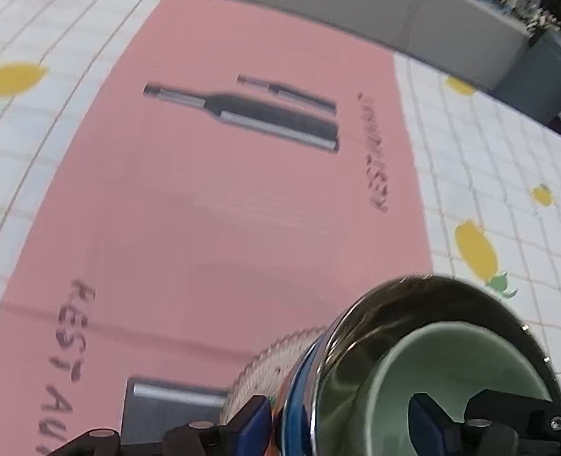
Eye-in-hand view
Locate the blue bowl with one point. (300, 420)
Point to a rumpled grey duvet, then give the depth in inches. rumpled grey duvet not found
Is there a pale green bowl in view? yes
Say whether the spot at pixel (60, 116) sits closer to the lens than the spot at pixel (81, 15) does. yes
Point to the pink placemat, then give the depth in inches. (217, 193), 12.9 inches
